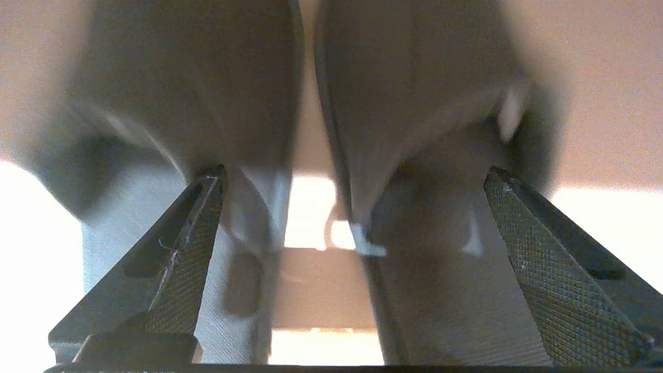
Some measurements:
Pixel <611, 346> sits 66 millimetres from the camera.
